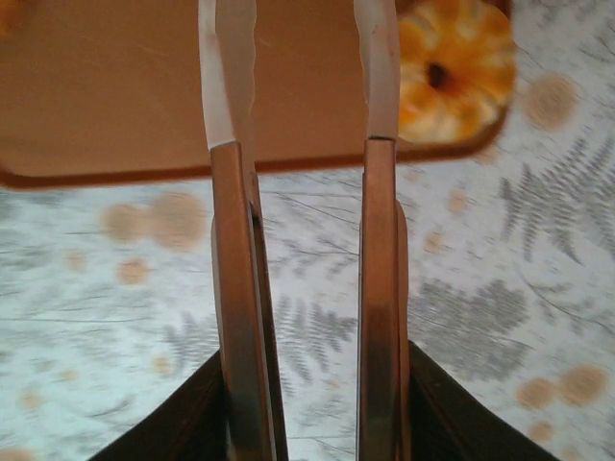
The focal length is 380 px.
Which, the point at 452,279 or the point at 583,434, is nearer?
the point at 452,279

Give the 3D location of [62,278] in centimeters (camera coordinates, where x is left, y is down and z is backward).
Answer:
(19.2, 3.4, -29.0)

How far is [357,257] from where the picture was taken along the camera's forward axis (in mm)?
291

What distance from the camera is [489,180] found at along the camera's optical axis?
0.28 meters

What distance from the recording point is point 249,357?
0.08 meters

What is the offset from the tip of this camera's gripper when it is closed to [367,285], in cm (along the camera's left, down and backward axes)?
(-1.1, -2.1, 1.6)

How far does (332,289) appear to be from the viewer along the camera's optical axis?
0.30 meters

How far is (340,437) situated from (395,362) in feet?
0.94

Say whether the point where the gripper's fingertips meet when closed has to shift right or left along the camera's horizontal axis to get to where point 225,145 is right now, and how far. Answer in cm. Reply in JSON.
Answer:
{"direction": "left", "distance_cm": 2.1}

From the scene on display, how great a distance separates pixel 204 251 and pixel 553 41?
29.6 cm

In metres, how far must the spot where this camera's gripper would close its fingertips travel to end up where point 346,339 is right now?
0.22

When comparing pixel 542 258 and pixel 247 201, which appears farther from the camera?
pixel 542 258

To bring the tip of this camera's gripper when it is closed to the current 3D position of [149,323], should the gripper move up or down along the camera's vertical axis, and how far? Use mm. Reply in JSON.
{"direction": "down", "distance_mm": 39}

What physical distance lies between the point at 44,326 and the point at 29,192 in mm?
107

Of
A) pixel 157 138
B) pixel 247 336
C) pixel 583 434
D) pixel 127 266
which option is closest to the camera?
pixel 247 336

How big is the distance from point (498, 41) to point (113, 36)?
247 millimetres

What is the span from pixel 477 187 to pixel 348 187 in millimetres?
98

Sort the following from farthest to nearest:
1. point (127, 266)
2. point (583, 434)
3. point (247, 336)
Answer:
point (583, 434), point (127, 266), point (247, 336)

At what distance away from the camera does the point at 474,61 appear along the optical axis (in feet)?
0.73

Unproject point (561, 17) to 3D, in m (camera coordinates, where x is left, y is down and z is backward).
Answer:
(-0.177, -0.152, -0.260)

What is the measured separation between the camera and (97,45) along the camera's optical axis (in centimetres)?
25.3

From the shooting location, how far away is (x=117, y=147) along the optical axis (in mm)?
268

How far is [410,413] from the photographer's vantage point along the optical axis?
7.6 centimetres

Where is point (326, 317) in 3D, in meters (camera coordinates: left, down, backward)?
(-0.014, 0.067, -0.300)

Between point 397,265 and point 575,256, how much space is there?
0.29 metres

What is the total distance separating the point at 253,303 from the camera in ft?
0.26

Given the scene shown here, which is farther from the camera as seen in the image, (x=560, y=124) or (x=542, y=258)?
(x=542, y=258)
